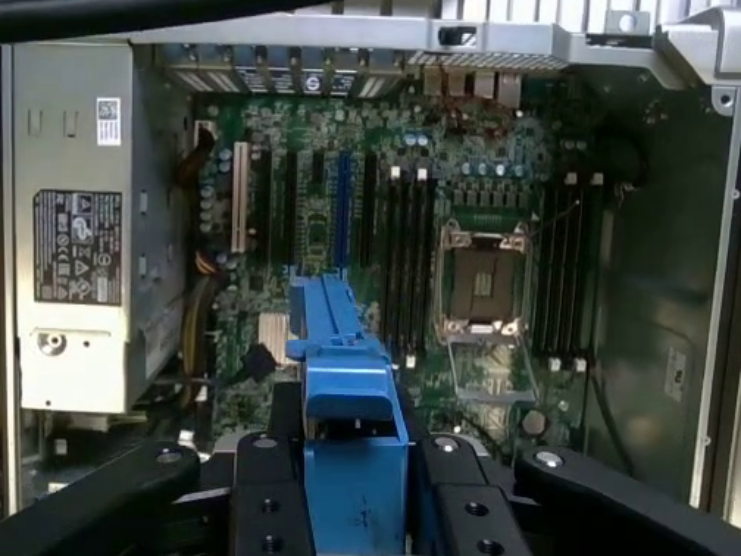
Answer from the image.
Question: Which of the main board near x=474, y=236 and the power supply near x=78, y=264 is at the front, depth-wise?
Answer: The power supply

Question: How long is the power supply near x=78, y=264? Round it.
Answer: 21 cm

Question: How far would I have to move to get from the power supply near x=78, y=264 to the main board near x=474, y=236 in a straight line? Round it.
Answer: 30 cm

